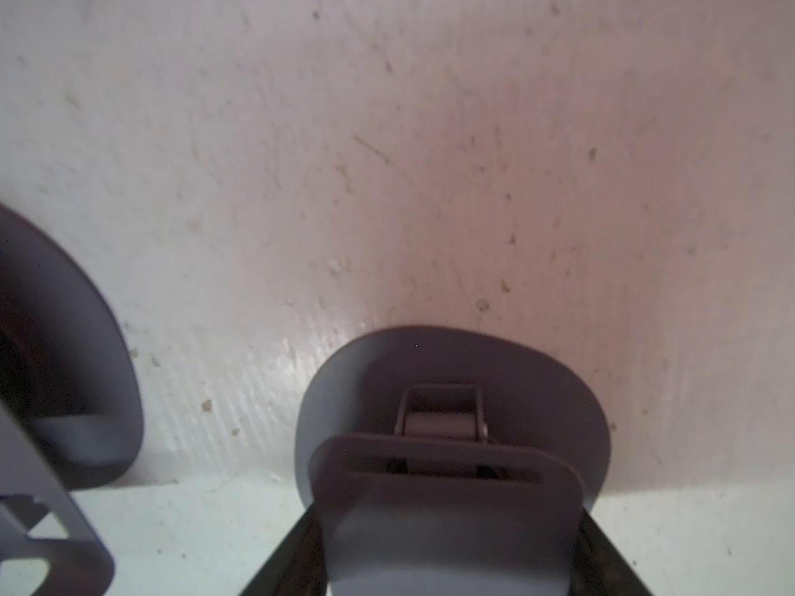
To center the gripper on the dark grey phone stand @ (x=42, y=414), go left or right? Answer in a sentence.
Relative to the gripper, the dark grey phone stand @ (x=42, y=414) is on the left.
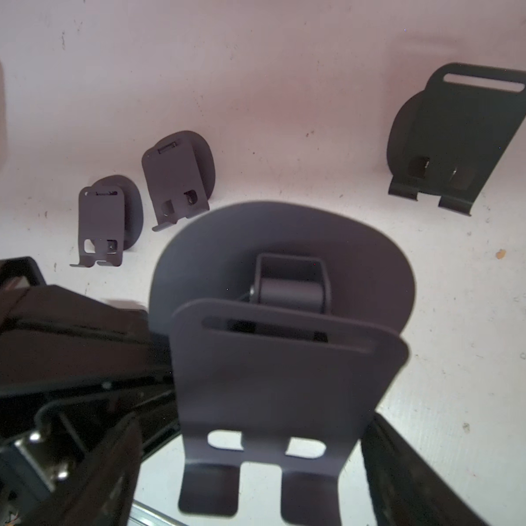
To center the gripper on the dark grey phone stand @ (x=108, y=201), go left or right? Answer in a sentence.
Relative to the gripper, the dark grey phone stand @ (x=108, y=201) is on the left.
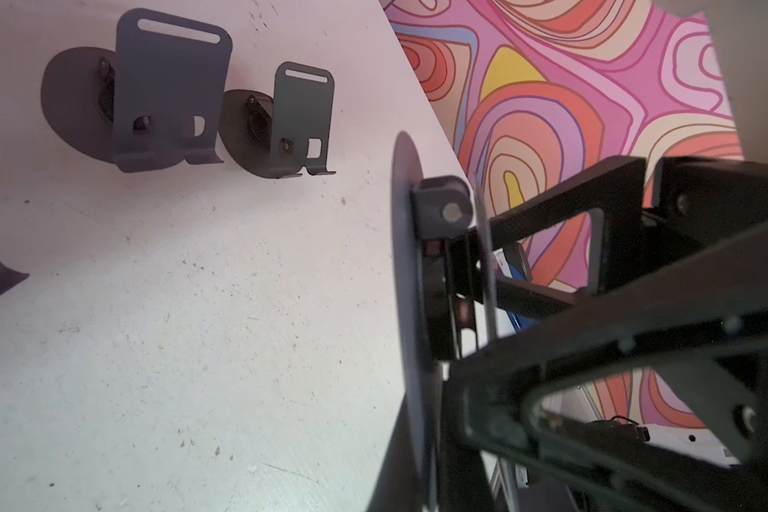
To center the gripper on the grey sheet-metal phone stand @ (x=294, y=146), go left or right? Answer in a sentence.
Relative to the gripper, the grey sheet-metal phone stand @ (x=294, y=146) is on the left.
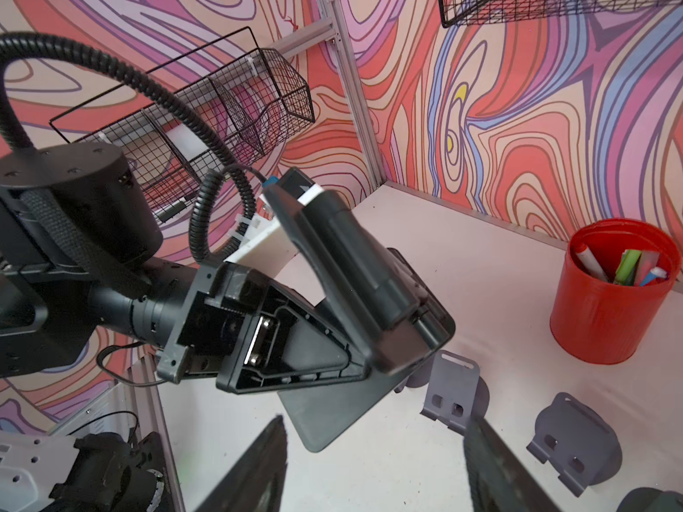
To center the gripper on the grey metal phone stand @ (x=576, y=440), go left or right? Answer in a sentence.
Relative to the gripper, the grey metal phone stand @ (x=576, y=440) is on the right.
